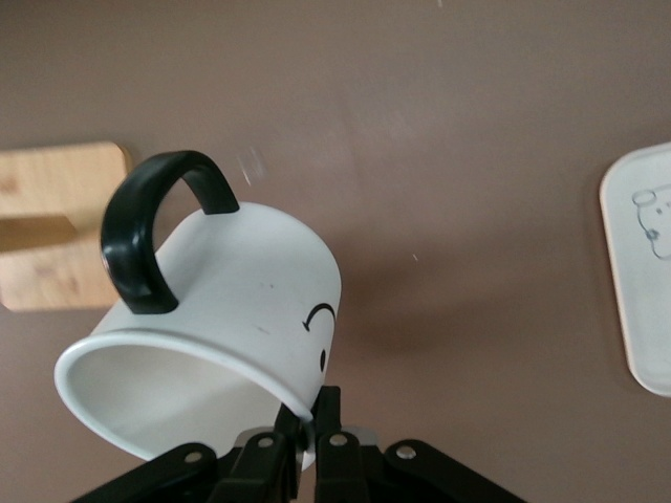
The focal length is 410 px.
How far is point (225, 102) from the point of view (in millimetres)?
377

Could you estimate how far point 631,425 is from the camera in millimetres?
375

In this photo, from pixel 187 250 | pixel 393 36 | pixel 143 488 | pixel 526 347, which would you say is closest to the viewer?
pixel 143 488

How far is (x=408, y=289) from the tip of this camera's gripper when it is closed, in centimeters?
23.3

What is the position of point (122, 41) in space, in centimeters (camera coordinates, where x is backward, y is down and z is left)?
(-38.0, -20.3, 20.5)

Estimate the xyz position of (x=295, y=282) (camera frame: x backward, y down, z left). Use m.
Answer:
(-0.143, 0.009, 0.015)

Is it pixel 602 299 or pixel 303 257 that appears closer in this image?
pixel 303 257

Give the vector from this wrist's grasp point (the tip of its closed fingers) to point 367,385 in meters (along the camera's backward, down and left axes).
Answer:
(-0.236, 0.065, -0.039)

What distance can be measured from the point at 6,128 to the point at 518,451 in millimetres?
601

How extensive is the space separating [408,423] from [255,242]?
323 millimetres

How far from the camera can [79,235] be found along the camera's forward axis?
1.335ft

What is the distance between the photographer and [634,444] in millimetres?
378

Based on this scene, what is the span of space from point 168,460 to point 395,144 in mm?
315

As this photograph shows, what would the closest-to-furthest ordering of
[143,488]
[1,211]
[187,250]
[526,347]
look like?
[143,488], [187,250], [526,347], [1,211]

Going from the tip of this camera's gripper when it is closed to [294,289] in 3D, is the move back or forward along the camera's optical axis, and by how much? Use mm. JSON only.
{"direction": "back", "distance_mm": 23}

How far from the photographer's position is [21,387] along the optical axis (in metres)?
0.450

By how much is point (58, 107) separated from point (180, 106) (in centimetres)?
12.8

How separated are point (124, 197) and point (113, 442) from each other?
105mm

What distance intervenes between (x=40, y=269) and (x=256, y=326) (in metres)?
0.410

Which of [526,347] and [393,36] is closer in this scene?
[393,36]

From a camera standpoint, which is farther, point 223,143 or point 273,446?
point 223,143

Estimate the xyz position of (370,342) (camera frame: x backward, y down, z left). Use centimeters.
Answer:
(-39.4, 8.3, -3.1)

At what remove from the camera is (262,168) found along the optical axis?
38.2 cm

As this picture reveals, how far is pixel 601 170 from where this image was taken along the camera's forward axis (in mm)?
347

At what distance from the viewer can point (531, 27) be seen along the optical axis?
0.337 metres

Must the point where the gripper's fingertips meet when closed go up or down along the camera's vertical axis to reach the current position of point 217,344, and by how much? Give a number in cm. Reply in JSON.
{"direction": "up", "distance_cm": 3.8}

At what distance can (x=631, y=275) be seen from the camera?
0.352 metres
